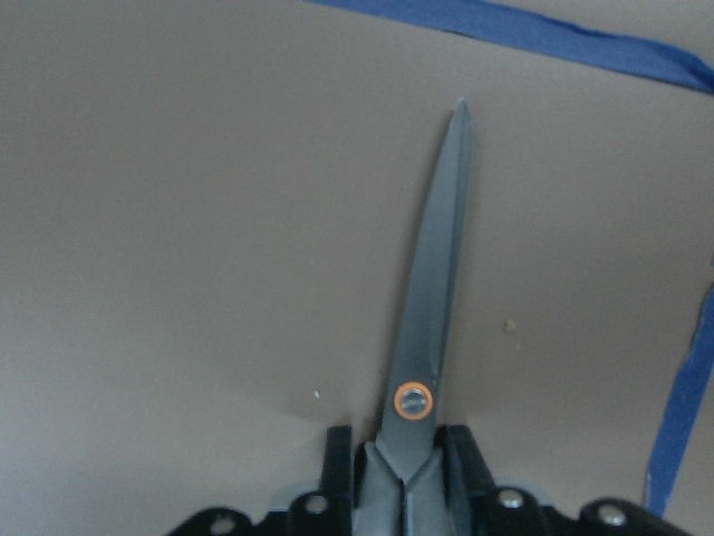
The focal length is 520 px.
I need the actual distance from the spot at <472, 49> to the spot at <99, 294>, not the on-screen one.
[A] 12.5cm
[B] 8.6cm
A

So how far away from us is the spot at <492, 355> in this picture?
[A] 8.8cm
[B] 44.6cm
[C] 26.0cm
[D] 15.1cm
D

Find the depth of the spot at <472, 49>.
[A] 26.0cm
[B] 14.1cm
B

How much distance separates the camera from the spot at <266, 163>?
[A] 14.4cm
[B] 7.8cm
A

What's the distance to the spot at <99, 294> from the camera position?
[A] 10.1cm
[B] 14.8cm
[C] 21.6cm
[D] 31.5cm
B

